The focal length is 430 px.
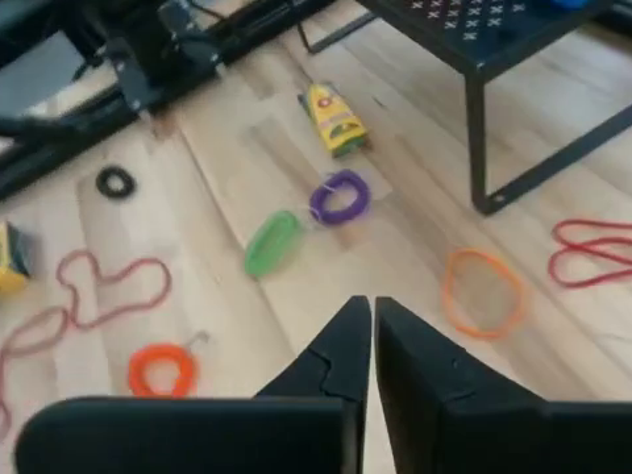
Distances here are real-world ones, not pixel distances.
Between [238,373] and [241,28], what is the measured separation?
1.438 feet

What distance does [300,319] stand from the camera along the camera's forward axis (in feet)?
1.037

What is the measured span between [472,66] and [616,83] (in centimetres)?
21.9

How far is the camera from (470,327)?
0.894 feet

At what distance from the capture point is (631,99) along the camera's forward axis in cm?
32.6

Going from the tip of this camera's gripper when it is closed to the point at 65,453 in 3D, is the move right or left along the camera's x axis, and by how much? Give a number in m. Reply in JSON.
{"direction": "left", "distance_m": 0.036}

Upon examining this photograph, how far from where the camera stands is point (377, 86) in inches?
16.95

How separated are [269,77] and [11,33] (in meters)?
0.498

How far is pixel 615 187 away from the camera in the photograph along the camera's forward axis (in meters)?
0.292

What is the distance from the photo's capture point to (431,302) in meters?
0.291

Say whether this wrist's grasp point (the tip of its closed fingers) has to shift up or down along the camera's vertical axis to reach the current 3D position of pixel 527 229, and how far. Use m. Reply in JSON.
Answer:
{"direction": "up", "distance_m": 0.024}

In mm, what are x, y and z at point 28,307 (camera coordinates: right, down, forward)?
(-273, 67, 415)

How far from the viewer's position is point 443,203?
330 millimetres

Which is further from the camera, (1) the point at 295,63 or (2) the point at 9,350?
(1) the point at 295,63

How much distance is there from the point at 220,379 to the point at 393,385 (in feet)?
0.841

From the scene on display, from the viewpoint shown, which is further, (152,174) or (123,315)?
(152,174)

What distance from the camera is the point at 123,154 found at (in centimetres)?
50.5

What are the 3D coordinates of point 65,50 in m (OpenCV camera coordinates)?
(-0.434, -0.323, 0.755)

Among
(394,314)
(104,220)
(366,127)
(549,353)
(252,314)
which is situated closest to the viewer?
(394,314)

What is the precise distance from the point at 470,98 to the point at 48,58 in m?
0.792

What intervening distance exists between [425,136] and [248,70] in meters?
0.256

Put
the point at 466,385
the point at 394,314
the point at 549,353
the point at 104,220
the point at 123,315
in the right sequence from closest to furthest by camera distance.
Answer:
the point at 466,385, the point at 394,314, the point at 549,353, the point at 123,315, the point at 104,220

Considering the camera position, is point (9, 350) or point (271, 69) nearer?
point (9, 350)

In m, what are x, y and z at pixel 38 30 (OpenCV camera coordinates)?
(-0.458, -0.341, 0.723)

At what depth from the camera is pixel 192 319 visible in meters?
0.347

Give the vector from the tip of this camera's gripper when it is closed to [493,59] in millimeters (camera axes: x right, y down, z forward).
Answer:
(72, -106, 97)

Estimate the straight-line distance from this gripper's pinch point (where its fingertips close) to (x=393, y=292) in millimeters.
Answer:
200
